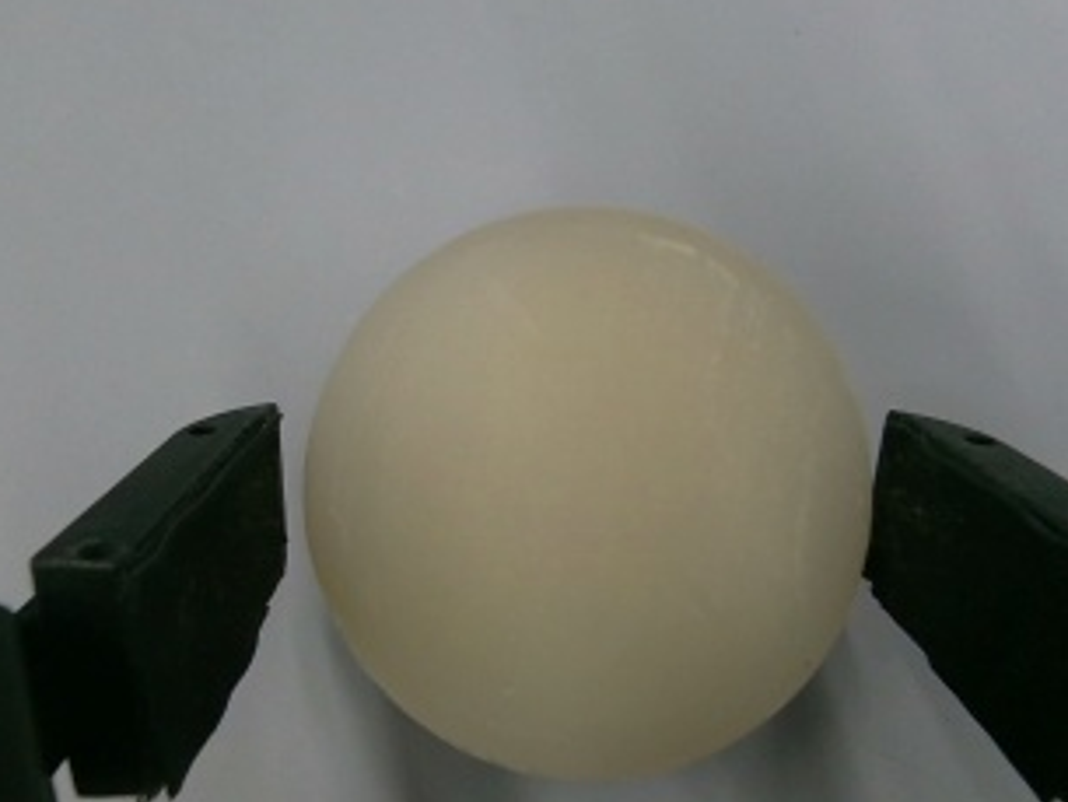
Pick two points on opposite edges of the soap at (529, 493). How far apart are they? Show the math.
Real size ≈ 5.9 cm
Endpoints: (306, 493), (870, 493)
Apparent size = 870 − 306 = 564 px
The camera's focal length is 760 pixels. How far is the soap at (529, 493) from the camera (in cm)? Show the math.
Distance = focal length × real size / apparent size = 760 × 5.9 / 564 = 8.0 cm
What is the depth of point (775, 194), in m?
0.123
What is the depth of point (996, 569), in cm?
7.1
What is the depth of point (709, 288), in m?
0.086
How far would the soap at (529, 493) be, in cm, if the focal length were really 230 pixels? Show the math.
Distance = focal length × real size / apparent size = 230 × 5.9 / 564 = 2.4 cm
